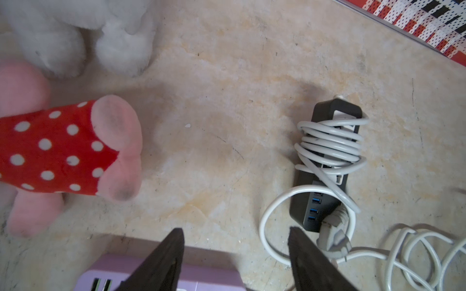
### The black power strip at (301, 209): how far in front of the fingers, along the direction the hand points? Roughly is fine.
Roughly 4 inches.

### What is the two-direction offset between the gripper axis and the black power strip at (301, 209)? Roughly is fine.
Right by 3 inches, down by 3 inches.

